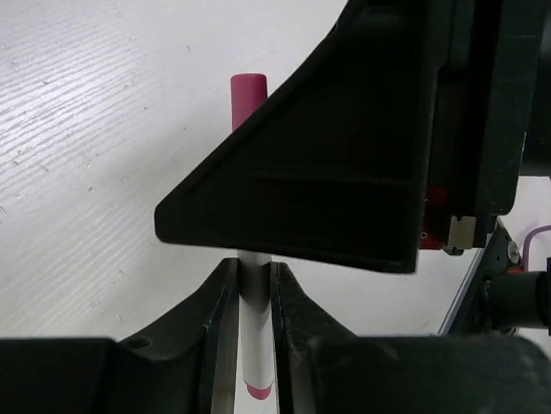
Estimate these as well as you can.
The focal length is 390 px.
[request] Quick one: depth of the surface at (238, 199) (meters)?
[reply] 0.118
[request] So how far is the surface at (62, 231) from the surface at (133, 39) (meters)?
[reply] 0.132
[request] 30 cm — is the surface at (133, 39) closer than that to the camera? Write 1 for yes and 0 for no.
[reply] 1
